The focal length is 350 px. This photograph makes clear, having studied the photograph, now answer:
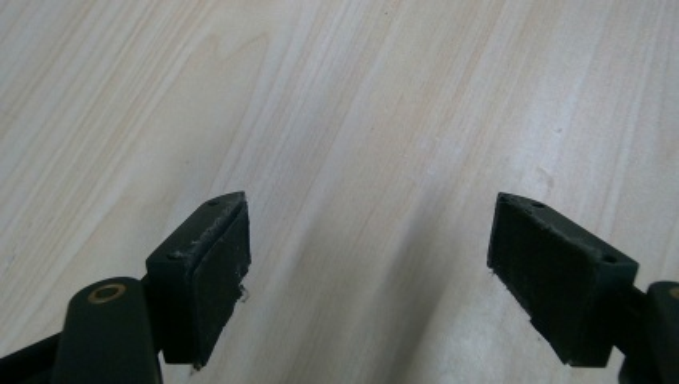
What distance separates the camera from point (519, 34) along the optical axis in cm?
14.5

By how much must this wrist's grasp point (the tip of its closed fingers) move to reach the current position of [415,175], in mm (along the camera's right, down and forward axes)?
(20, -13, 23)

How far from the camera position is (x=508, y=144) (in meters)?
0.136

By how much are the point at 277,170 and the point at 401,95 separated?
0.193 feet

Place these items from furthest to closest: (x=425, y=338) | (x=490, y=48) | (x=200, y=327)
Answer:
(x=490, y=48), (x=425, y=338), (x=200, y=327)

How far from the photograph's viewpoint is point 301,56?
5.82 inches

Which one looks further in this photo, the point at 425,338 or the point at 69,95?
the point at 69,95

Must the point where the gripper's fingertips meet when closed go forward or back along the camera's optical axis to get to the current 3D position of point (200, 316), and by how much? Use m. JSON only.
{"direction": "back", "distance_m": 0.044}

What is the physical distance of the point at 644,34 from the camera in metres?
0.142

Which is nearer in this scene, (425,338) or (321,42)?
(425,338)

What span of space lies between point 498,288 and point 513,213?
5.0 centimetres

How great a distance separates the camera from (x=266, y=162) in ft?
0.457

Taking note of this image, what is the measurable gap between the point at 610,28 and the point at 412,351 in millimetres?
154

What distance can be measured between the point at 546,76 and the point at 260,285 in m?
0.141

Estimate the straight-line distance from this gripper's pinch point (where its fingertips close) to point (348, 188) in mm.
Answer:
25

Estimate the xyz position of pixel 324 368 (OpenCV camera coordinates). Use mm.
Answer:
(-5, 63, 123)

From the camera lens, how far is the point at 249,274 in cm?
13.0

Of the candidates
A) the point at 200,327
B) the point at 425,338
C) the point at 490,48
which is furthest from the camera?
the point at 490,48

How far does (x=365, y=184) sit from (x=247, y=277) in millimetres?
57

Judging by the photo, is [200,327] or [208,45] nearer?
[200,327]

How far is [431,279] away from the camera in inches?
5.01

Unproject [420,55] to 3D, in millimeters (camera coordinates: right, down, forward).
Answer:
(35, -57, 145)

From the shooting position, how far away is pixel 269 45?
150 mm

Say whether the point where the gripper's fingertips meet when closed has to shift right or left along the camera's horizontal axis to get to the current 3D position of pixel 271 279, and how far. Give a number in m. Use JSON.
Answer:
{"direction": "left", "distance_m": 0.036}

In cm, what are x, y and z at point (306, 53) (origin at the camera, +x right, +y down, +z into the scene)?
(-1.3, -5.9, 14.8)

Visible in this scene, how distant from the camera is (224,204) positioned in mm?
88

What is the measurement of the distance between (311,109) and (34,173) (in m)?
0.119
